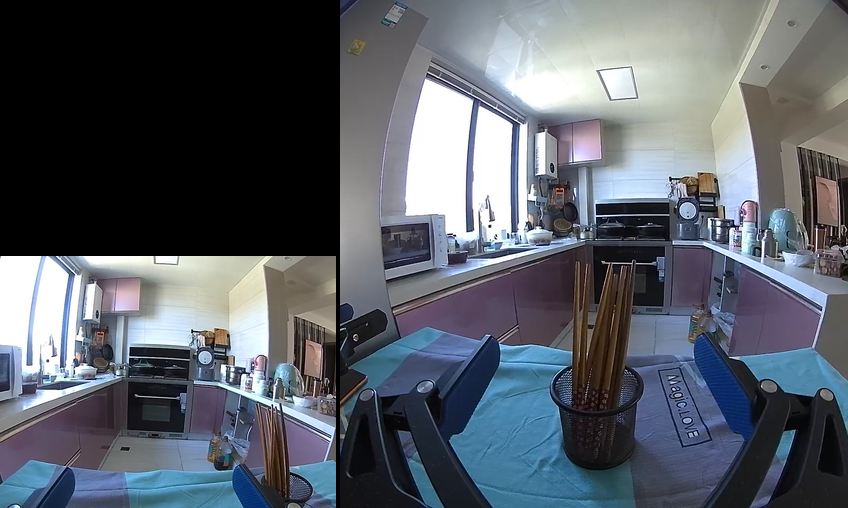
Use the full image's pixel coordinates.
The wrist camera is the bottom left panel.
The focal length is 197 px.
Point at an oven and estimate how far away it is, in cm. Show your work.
Location: (158, 410)
Endpoints: (123, 406), (191, 409)
Apparent span = √((191 - 123)² + (409 - 406)²) = 68 px
Actual span ≈ 81.9 cm
Distance from the camera = focal length × actual span / apparent span = 197 × 81.9 / 68 = 237.3 cm
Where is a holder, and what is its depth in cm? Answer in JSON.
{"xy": [295, 493], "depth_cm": 24.4}
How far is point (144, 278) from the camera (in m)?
2.242
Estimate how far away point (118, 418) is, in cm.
231.1
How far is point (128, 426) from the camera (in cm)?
242.7
